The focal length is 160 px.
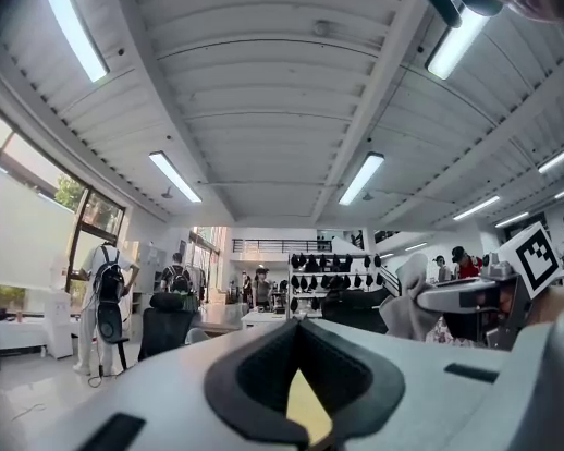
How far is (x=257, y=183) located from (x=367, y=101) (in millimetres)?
2073

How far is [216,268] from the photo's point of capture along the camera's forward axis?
5.583 m

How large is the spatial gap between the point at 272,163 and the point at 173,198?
2502 millimetres

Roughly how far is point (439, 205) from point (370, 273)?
2506 mm

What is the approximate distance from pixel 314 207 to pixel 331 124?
7.085 feet

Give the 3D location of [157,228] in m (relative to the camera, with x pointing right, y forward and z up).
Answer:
(-3.202, 3.746, -0.023)

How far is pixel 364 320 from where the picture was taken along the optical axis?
105.0 cm

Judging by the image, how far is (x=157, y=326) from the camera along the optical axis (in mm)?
1270

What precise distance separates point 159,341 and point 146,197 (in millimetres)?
3281

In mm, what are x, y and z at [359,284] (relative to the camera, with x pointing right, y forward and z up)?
(1608, 3044, -1227)

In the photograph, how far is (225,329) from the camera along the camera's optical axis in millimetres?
3187

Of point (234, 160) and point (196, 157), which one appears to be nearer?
point (196, 157)

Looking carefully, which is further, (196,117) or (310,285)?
(310,285)

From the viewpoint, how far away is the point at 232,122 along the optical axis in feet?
5.707

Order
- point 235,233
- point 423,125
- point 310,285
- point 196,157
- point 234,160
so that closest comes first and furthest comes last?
point 423,125 < point 196,157 < point 234,160 < point 310,285 < point 235,233

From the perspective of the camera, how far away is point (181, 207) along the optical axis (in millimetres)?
3817

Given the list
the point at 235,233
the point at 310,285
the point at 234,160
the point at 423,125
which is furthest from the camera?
the point at 235,233

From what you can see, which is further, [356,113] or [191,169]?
[191,169]

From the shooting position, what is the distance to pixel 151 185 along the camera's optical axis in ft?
9.350

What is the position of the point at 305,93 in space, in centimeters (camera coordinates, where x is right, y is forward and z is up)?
(20.3, 138.8, 131.2)

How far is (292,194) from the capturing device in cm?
324.9

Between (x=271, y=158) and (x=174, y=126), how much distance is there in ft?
4.273

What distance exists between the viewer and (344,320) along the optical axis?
3.721ft
